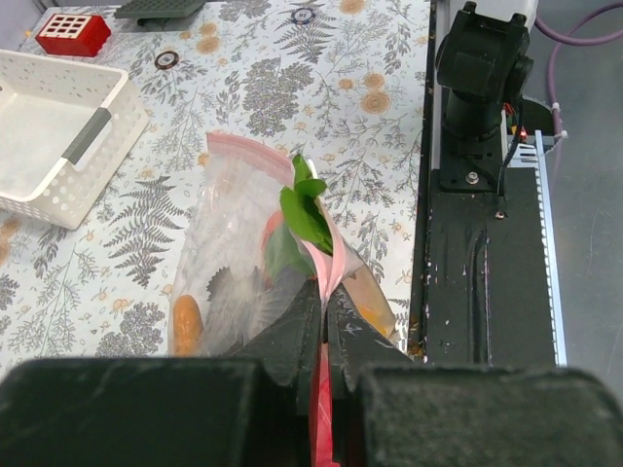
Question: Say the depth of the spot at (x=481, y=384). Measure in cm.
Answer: 3.2 cm.

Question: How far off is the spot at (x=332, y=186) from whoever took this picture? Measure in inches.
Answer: 20.1 in.

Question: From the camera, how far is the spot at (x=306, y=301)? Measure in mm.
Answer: 119 mm.

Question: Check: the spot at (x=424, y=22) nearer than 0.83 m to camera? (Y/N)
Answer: Y.

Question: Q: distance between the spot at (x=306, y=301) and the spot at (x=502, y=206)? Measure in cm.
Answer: 39.9 cm.

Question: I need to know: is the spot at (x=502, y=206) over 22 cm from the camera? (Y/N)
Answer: Y.

